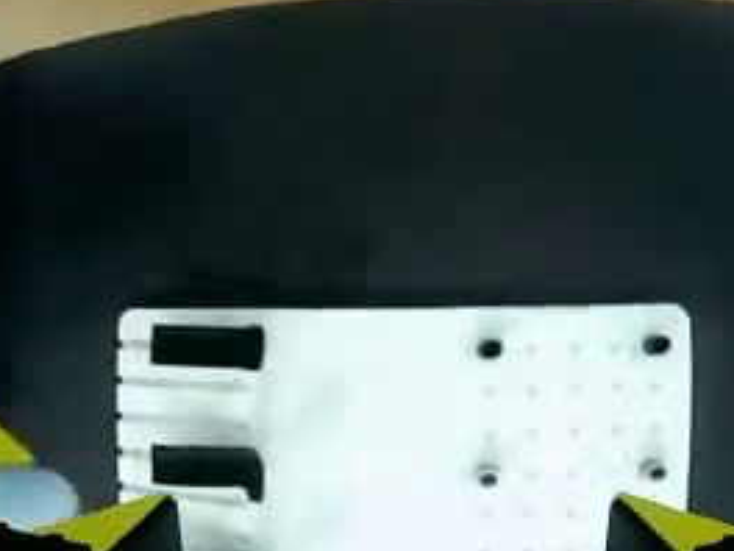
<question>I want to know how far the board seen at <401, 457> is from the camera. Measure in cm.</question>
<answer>27.0 cm, roughly.</answer>
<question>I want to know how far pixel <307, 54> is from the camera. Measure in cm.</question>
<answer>31.9 cm, roughly.</answer>
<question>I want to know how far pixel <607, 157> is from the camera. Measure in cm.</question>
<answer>27.9 cm, roughly.</answer>
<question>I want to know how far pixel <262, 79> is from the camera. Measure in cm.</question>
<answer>32.1 cm, roughly.</answer>
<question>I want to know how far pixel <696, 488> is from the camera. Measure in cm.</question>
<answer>24.4 cm, roughly.</answer>
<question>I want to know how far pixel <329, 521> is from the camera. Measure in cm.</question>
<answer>27.1 cm, roughly.</answer>
